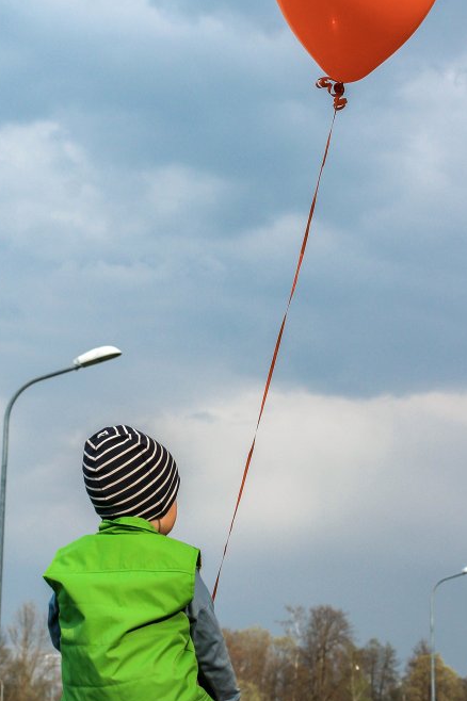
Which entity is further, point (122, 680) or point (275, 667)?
point (275, 667)

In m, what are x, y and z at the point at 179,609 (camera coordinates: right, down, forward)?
(-0.10, 0.50, 2.25)

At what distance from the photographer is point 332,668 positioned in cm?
7341

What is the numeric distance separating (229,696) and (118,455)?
0.53 m

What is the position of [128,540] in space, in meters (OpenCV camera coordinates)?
(-0.21, 0.38, 2.32)

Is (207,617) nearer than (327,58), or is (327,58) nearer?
(207,617)

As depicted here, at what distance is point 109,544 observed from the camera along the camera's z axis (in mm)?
2328

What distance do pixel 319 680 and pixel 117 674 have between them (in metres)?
74.1

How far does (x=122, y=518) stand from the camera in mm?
2393

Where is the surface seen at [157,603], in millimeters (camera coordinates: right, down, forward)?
(-146, 485, 2231)

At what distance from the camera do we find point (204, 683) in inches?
92.1

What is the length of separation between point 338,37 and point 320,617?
68.8m

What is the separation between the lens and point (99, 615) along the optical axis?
7.31ft

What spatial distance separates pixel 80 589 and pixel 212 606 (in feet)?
0.88

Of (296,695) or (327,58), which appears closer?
(327,58)

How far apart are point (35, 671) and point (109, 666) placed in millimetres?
73583

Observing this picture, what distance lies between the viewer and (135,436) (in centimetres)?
244

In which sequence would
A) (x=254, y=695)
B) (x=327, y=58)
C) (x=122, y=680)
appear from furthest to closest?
1. (x=254, y=695)
2. (x=327, y=58)
3. (x=122, y=680)

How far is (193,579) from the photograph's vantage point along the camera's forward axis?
88.9 inches

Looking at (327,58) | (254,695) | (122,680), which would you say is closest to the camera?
(122,680)

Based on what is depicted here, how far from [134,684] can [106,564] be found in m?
0.24

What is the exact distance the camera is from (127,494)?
7.92 feet

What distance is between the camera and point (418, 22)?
5125mm
